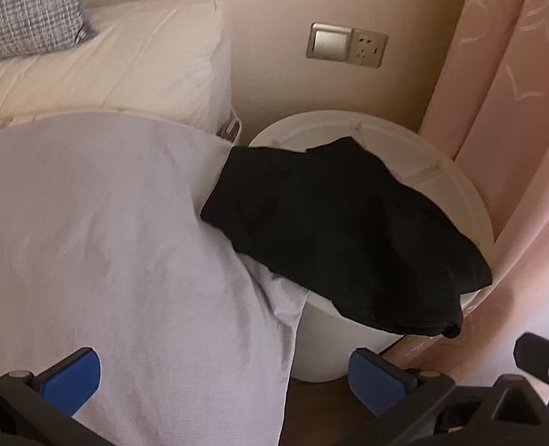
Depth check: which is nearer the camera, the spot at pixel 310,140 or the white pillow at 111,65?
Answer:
white pillow at 111,65
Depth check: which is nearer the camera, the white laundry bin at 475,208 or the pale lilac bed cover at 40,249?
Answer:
pale lilac bed cover
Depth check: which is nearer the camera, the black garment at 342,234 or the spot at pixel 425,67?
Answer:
black garment at 342,234
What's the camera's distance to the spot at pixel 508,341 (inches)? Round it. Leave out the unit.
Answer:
24
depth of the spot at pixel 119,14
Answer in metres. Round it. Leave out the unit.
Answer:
0.53
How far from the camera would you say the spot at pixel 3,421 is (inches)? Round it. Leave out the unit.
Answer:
3
